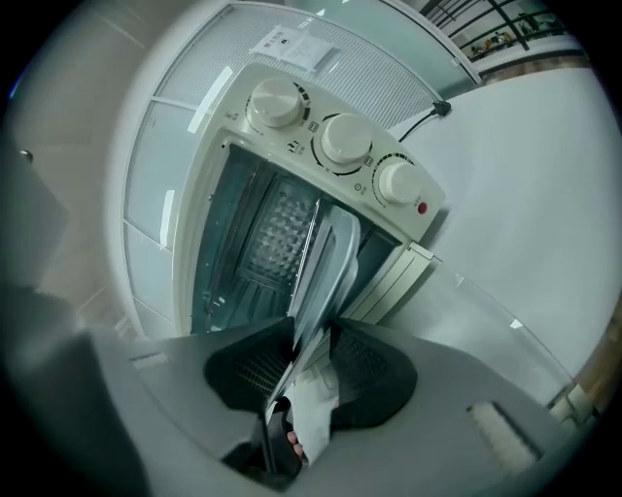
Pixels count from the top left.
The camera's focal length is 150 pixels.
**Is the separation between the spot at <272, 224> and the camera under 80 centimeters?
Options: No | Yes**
Yes

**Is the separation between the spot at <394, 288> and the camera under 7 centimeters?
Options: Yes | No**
No

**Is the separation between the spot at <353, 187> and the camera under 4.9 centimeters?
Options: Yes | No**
No

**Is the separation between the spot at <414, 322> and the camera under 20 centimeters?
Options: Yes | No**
Yes

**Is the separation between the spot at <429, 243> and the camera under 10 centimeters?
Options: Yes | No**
No

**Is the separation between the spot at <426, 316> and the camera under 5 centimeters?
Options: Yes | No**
No

